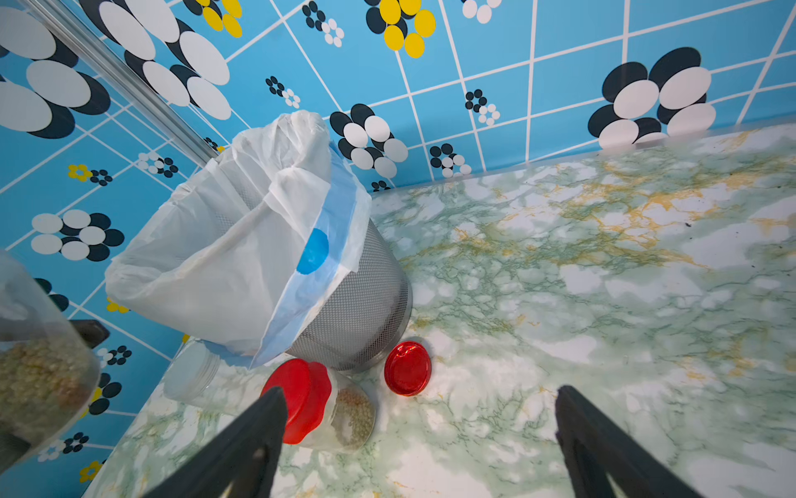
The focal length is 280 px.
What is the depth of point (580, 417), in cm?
7.8
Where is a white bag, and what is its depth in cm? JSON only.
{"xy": [205, 274], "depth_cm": 20.7}
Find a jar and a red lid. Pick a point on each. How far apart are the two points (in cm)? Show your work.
Jar: pixel (330, 407), depth: about 28.5 cm
Red lid: pixel (302, 379), depth: about 27.8 cm
Difference in the image plane: about 3.9 cm
Depth difference = 28.5 - 27.8 = 0.7 cm
Total distance = sqrt(difference in the image plane^2 + depth difference^2) = sqrt(3.9^2 + 0.7^2) = 4.0 cm
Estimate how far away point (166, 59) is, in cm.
57.6
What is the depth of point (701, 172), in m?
0.380
